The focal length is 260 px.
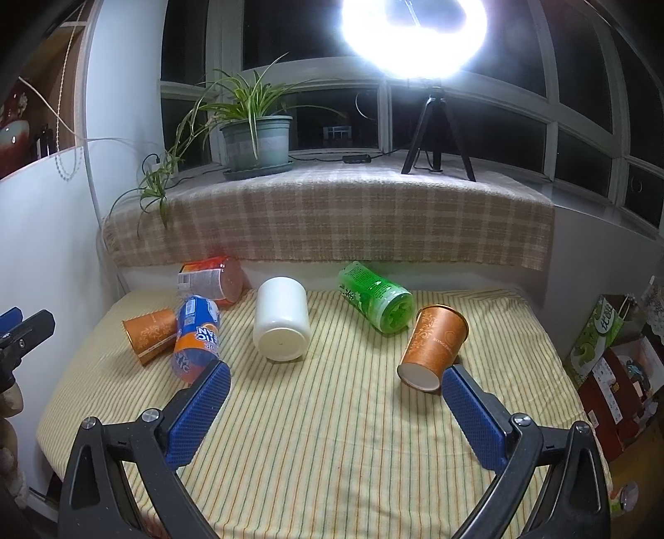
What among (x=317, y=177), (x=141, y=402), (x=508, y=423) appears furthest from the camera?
(x=317, y=177)

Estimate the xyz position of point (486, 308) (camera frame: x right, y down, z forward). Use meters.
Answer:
(0.265, 0.038, 0.388)

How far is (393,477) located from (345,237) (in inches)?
13.30

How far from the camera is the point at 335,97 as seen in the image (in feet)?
2.970

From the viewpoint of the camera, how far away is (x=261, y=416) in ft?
0.844

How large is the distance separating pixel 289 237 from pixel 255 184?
0.104 metres

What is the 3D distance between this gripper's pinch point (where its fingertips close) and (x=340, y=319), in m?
0.270

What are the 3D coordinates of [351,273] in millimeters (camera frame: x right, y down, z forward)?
(26, -20, 396)

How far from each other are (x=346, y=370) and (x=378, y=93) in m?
1.105

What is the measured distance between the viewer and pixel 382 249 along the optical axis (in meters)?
0.406

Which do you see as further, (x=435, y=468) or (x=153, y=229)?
(x=153, y=229)

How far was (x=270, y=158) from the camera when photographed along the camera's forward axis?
439mm

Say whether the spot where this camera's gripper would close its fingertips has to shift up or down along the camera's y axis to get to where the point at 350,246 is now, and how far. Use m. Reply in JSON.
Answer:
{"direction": "up", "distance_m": 0.102}

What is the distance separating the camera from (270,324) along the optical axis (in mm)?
293

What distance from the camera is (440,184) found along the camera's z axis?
0.344 m

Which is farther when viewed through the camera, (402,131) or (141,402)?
(402,131)

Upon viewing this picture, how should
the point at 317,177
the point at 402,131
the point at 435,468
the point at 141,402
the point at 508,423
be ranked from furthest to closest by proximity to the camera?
1. the point at 402,131
2. the point at 317,177
3. the point at 141,402
4. the point at 435,468
5. the point at 508,423

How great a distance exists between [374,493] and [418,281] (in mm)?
349

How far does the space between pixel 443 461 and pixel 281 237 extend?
0.385m

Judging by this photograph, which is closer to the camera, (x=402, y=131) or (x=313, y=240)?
(x=313, y=240)

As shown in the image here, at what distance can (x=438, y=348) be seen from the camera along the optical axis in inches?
10.41

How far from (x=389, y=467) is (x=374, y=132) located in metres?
1.193

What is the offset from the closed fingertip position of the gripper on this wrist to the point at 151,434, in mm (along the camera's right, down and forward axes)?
(-56, 8, -77)

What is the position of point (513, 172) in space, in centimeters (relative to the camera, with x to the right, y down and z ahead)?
(91.7, -58.8, 97.5)

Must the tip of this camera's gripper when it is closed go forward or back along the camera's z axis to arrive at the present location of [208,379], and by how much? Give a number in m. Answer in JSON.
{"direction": "back", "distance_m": 0.042}

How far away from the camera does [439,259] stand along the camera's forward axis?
0.409m

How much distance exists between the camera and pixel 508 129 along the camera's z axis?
86.9 cm
